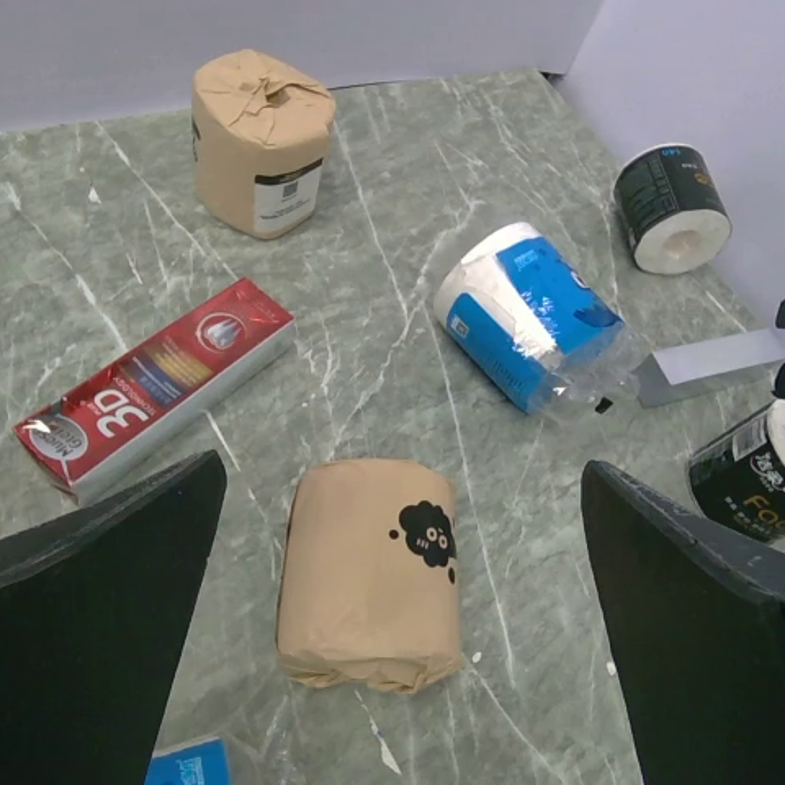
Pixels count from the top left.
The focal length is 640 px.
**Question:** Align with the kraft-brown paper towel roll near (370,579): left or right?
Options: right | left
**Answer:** left

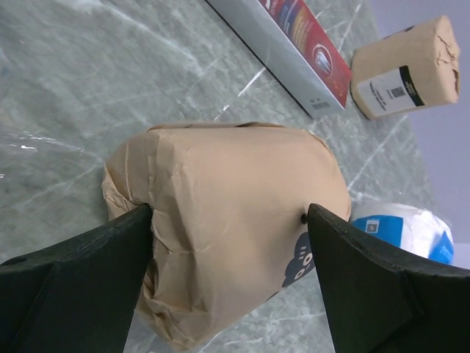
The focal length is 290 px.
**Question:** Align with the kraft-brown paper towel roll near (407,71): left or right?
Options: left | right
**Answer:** right

